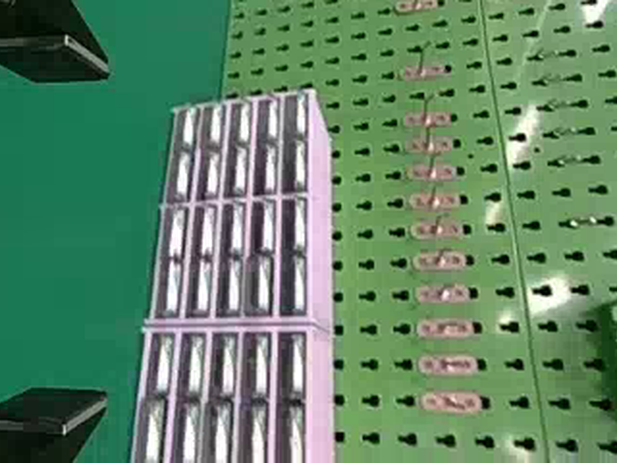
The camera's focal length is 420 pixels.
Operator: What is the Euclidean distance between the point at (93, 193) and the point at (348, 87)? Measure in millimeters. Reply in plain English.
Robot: About 484 millimeters, straight-line.
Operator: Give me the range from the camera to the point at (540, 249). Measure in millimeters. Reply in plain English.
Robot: It's about 605 millimeters away.
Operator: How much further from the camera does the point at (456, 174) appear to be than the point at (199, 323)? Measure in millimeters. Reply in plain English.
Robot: My estimate is 151 millimeters.
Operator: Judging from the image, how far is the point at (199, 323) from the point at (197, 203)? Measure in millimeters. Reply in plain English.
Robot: About 164 millimeters apart.
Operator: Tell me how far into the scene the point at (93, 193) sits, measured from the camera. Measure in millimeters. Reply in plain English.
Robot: Looks like 469 millimeters.
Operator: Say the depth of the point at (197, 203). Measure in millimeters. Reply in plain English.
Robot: Depth: 576 millimeters.
